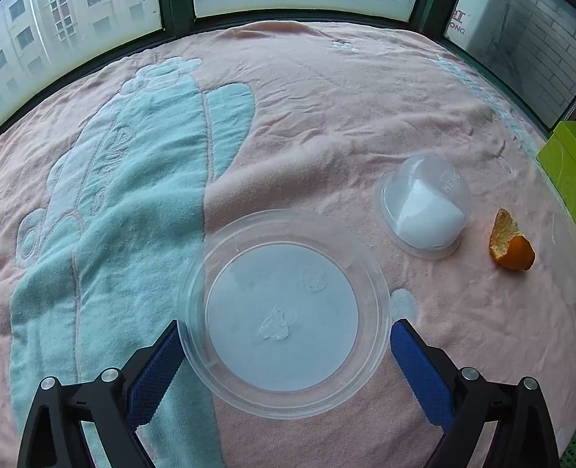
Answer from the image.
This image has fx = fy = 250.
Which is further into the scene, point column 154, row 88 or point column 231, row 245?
Point column 154, row 88
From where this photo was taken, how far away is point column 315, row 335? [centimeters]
11.5cm
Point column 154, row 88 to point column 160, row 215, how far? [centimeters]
18.1cm
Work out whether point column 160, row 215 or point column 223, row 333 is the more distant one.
Point column 160, row 215
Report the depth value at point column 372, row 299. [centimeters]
12.5cm
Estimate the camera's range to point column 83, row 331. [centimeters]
10.2cm
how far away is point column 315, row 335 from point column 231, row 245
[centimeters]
6.4cm
